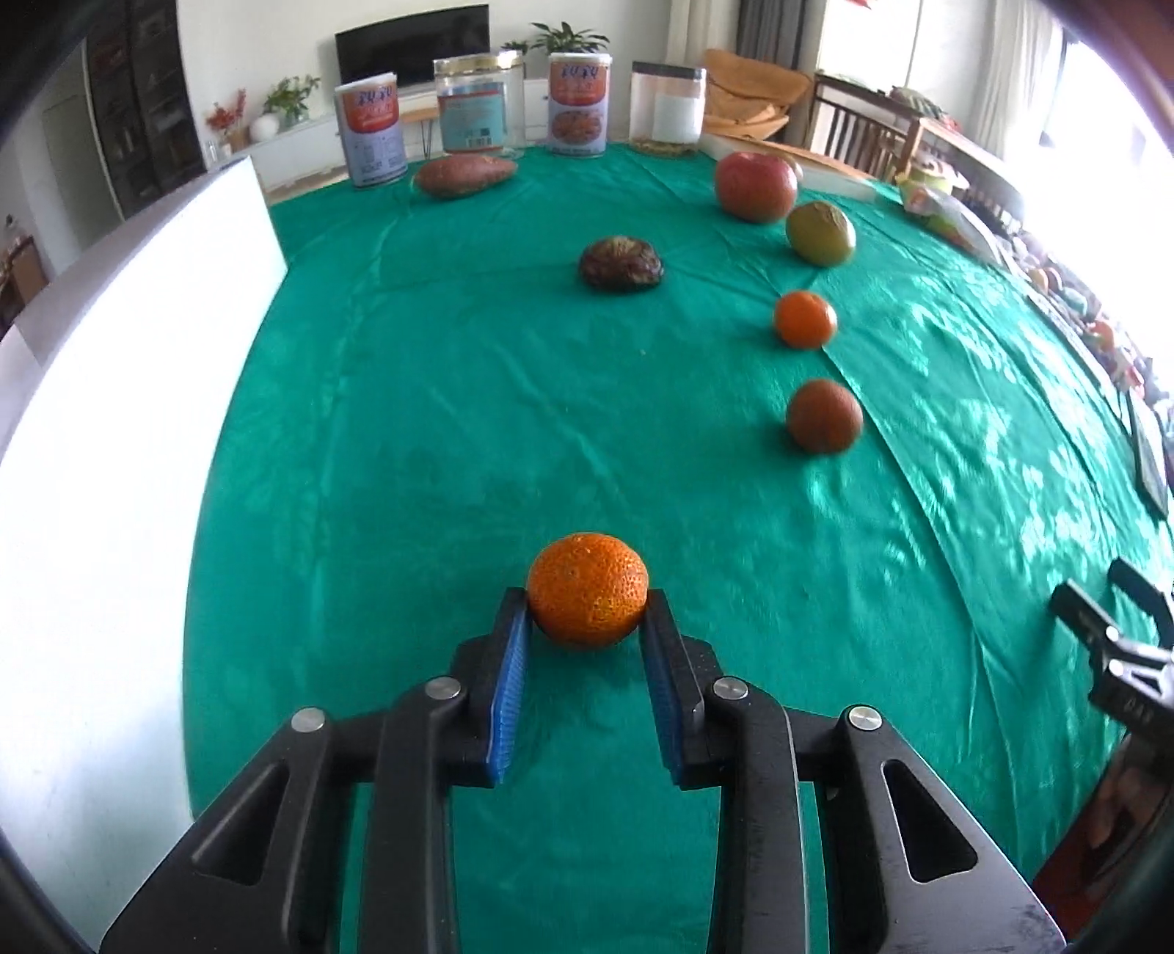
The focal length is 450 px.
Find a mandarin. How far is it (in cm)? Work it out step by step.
Pixel: (588, 581)
Endpoints: (527, 582), (646, 597)
Size in the image = sqrt((646 - 527)^2 + (597 - 582)^2) = 120 px
Real size: about 3.0 cm
Distance from the camera = focal length * real size / size in the image = 450 * 3.0 / 120 = 11.2 cm
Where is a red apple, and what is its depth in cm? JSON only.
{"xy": [756, 187], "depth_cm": 26.8}
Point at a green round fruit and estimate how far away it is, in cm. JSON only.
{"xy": [821, 233], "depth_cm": 24.3}
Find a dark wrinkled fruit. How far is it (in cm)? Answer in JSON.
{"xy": [621, 263], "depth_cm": 21.3}
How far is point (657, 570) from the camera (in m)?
0.142
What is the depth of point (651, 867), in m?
0.091
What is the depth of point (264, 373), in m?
0.193
